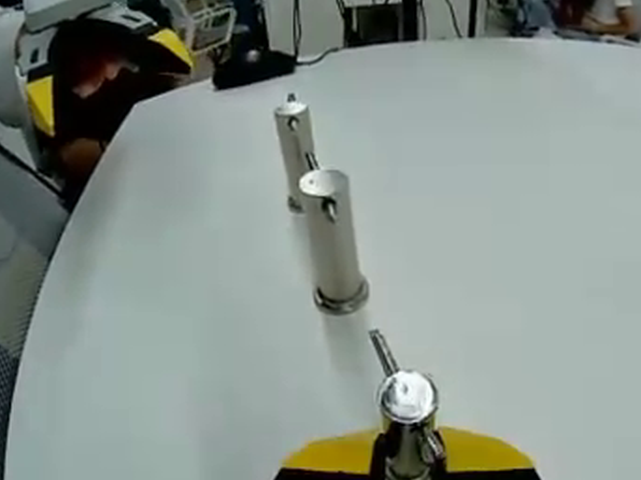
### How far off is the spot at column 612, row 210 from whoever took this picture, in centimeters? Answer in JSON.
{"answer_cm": 20.2}

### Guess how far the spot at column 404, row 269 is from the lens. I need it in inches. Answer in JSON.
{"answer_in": 7.6}

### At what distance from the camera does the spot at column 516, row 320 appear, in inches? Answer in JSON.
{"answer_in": 6.2}

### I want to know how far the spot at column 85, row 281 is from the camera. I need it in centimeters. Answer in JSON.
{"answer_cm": 22.9}

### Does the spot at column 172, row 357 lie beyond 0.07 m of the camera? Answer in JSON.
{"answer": true}

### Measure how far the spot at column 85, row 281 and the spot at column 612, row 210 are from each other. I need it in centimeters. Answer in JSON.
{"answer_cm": 34.6}

